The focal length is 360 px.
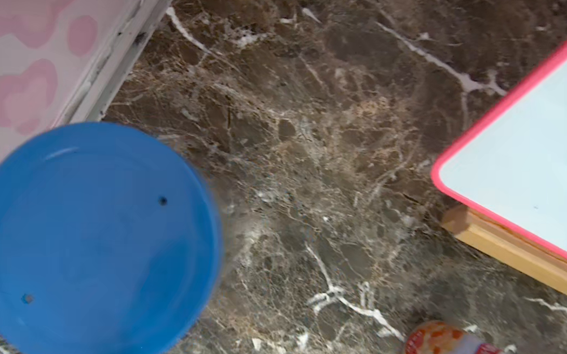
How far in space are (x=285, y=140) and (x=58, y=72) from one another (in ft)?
0.63

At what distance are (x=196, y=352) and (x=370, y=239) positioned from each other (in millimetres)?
173

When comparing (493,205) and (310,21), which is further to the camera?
(310,21)

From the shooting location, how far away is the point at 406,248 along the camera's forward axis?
31.8cm

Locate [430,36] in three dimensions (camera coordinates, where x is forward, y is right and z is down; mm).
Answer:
(339, 136, -119)

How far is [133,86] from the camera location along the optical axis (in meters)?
0.31

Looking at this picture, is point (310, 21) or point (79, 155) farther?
point (310, 21)

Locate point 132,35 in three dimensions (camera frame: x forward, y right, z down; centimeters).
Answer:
(32.7, -12.4, -10.8)

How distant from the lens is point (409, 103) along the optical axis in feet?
1.09

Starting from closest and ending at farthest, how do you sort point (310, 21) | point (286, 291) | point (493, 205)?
point (493, 205), point (286, 291), point (310, 21)

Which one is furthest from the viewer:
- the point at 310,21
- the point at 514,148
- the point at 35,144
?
the point at 310,21

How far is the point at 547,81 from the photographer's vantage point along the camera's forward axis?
0.598ft

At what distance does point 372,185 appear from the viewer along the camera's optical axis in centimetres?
32.1

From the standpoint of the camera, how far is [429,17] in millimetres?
340

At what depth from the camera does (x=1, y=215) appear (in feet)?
0.32

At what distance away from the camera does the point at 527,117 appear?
0.20m

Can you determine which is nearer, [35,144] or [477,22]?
[35,144]

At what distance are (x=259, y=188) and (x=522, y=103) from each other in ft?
0.65

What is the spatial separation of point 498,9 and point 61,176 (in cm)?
38.8

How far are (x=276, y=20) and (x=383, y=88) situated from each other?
0.354ft

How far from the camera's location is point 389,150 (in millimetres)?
325

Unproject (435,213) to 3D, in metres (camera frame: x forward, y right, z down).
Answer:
(0.323, 0.140, 0.033)

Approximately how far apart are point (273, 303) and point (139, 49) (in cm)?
22.6
